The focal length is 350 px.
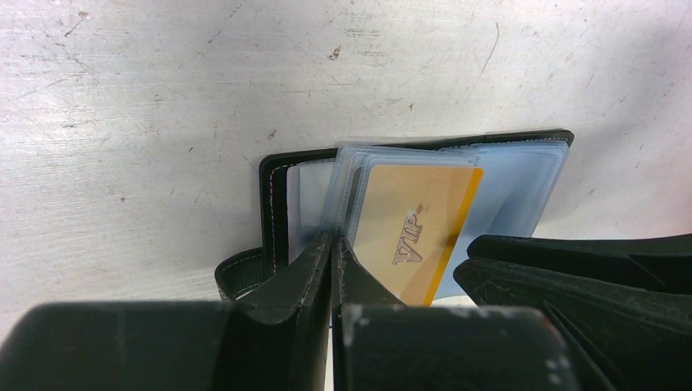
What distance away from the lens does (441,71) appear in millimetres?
133

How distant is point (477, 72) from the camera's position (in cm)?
14.0

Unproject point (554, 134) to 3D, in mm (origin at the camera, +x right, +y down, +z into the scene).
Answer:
(105, -33, 175)

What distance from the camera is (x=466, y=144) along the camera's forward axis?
0.159 m

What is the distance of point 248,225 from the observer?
0.138 m

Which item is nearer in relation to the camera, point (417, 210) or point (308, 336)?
point (308, 336)

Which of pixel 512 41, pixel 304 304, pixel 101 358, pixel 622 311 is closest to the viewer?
pixel 101 358

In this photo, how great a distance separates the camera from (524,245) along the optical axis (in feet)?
0.535

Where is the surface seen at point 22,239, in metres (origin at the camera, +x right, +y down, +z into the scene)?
(-0.100, 0.012, 0.108)

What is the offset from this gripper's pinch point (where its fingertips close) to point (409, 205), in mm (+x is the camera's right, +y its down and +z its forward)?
(33, -14, 4)

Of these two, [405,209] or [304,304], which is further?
[405,209]

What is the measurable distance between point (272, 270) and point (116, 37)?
3.79 inches

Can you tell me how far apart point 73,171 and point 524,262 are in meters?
0.180

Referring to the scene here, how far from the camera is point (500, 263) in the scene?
15.4cm

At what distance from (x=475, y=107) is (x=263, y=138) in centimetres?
9.0

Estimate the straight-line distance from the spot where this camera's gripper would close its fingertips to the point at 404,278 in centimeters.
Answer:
5.0

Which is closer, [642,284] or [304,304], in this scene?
[304,304]

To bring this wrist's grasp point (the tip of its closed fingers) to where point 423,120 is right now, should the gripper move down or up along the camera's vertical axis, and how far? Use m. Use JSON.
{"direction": "up", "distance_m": 0.049}

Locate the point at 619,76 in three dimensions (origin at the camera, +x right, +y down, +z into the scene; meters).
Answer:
(0.138, -0.062, 0.174)

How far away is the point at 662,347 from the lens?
0.362 feet

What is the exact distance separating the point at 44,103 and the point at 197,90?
0.125 ft

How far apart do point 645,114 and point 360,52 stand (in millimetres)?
190

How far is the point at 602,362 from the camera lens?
0.403 ft

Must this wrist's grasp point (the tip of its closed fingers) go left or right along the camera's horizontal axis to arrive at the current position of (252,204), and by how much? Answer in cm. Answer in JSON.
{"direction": "left", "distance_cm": 2.9}

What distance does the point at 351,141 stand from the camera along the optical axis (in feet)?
0.442

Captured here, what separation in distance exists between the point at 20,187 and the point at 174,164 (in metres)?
0.041

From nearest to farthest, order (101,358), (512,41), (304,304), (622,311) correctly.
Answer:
(101,358)
(304,304)
(622,311)
(512,41)
